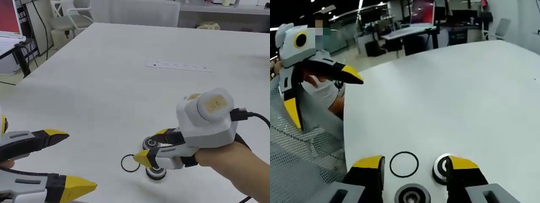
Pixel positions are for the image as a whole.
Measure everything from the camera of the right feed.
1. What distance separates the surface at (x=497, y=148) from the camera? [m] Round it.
0.15 metres.
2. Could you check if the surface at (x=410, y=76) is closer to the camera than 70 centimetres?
Yes
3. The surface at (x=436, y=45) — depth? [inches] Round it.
Close to 29 inches.
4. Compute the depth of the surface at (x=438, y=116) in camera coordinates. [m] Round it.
Roughly 0.23 metres from the viewpoint.
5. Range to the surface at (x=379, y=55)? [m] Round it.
It's roughly 3.52 metres from the lens.
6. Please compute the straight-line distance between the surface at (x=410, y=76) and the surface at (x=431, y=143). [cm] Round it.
I get 25 centimetres.
